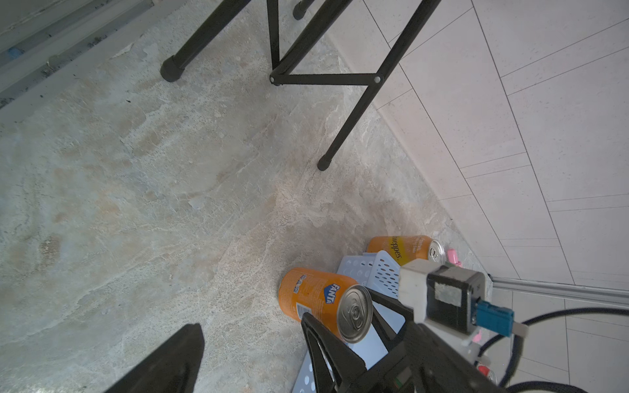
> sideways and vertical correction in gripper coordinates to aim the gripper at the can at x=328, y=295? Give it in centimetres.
2.4 centimetres to the right / 8.8 centimetres down
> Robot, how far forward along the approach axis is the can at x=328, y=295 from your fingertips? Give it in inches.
3.9 inches
